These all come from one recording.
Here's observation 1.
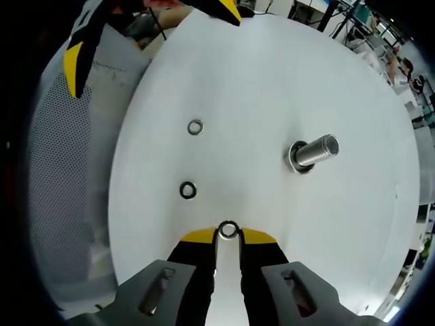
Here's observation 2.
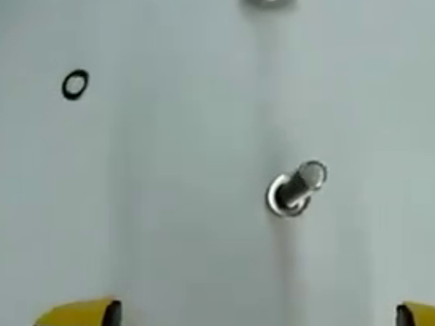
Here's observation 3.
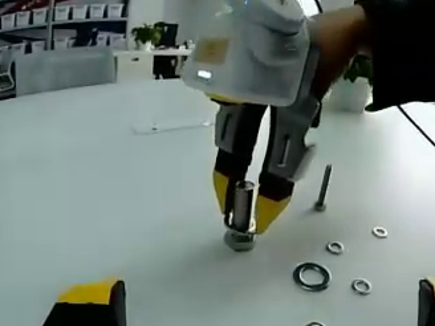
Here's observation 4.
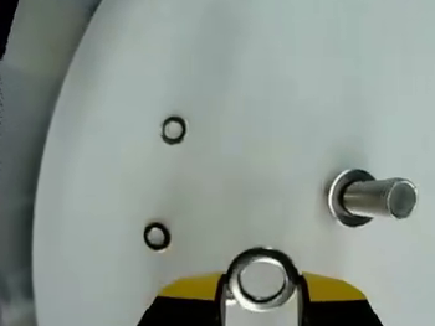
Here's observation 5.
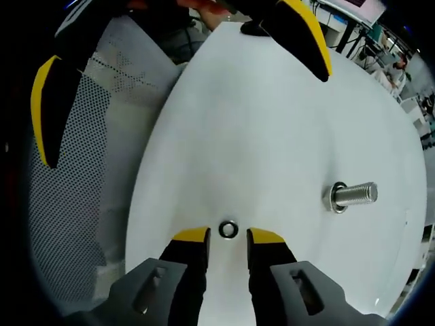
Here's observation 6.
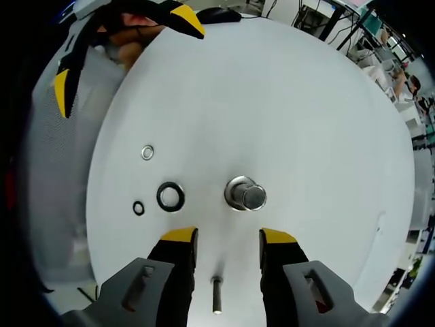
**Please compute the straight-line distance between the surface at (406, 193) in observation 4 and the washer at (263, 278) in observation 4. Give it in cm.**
Around 10.1 centimeters

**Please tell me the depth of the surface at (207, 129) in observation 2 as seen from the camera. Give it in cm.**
Around 16.6 centimeters

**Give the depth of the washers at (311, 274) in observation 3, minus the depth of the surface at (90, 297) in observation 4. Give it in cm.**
6.5 centimeters

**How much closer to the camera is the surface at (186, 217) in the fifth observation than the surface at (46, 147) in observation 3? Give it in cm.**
31.3 centimeters

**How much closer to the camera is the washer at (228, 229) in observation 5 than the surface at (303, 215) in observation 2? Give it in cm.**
2.3 centimeters

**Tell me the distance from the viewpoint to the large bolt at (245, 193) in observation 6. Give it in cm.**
Around 9.3 centimeters

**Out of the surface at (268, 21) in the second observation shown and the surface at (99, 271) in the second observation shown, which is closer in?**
The surface at (99, 271) in the second observation shown

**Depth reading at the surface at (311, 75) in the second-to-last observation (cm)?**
Around 18.2 centimeters

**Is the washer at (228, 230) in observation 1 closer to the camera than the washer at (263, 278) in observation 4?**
Yes

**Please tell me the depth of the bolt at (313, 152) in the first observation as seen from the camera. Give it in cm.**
Around 10.6 centimeters

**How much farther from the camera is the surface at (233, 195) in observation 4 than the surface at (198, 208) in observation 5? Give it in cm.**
2.6 centimeters

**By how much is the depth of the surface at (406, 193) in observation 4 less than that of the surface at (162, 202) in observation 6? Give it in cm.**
6.4 centimeters

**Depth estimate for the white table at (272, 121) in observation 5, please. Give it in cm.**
Around 15.7 centimeters

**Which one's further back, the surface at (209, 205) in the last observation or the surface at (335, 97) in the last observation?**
The surface at (335, 97) in the last observation

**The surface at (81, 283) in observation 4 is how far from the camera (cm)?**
Around 16.7 centimeters

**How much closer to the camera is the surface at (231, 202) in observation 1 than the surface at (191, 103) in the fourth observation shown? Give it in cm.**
2.6 centimeters

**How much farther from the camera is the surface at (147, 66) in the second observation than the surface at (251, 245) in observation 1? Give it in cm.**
9.8 centimeters

